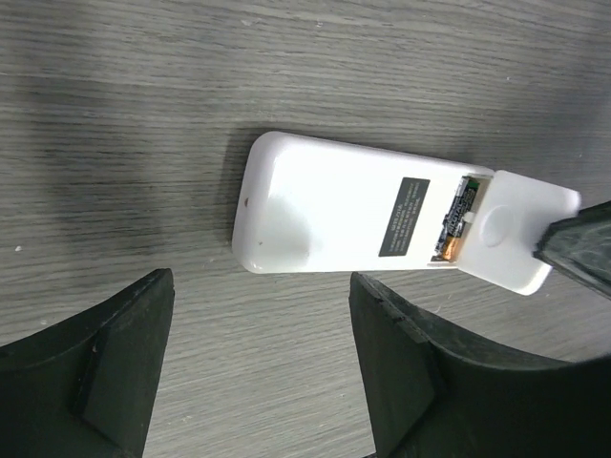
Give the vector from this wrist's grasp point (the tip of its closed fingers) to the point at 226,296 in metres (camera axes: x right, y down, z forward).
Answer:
(-0.017, 0.010, 0.027)

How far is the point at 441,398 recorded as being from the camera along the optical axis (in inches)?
2.93

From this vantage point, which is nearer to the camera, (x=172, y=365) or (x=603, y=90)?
(x=172, y=365)

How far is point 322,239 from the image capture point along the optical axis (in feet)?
0.545

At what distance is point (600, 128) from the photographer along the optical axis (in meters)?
0.273

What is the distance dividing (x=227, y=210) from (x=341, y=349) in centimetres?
11.3

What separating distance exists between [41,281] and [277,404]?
0.137m

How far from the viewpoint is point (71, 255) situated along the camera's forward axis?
134 millimetres

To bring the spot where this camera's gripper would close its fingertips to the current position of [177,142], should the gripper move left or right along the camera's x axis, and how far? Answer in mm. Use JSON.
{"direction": "left", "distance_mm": 27}

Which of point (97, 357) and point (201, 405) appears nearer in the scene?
point (97, 357)

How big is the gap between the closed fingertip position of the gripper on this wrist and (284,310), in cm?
5.2

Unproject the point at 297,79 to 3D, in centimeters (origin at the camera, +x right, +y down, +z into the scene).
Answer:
(-0.3, -5.5, 15.3)

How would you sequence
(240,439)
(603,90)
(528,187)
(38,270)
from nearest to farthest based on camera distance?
(38,270)
(528,187)
(240,439)
(603,90)

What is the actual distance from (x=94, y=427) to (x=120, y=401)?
14 mm

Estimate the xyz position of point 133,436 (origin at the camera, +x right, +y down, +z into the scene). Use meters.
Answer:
(-0.045, 0.054, 0.103)

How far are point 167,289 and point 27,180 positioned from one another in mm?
56

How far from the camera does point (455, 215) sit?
8.03 inches

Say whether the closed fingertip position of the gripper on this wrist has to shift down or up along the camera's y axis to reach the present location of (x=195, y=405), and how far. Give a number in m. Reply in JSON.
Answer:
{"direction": "down", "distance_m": 0.064}

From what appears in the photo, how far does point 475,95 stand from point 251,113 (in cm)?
11.7

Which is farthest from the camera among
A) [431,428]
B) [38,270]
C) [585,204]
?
[585,204]

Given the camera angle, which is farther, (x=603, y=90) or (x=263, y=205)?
(x=603, y=90)

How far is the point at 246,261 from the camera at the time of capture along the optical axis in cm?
15.5

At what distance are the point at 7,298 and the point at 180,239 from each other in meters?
0.061

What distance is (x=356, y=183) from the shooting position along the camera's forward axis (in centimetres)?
16.5

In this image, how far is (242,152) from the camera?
0.153 meters

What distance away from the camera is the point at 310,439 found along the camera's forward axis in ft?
0.810

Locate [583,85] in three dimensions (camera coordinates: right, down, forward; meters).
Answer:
(0.156, -0.081, 0.246)
